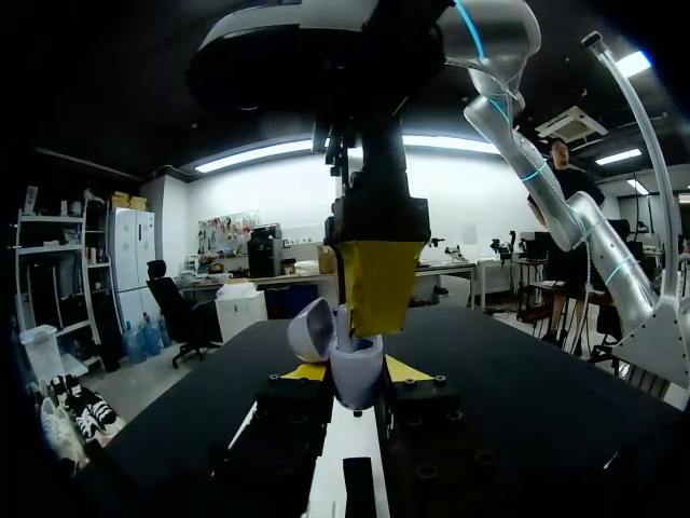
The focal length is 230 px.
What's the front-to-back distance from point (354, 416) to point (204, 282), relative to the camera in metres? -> 2.23 metres.
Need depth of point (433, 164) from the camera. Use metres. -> 3.11 metres.
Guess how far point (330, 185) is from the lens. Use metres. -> 3.09 metres.
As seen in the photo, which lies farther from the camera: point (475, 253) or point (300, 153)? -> Point (300, 153).
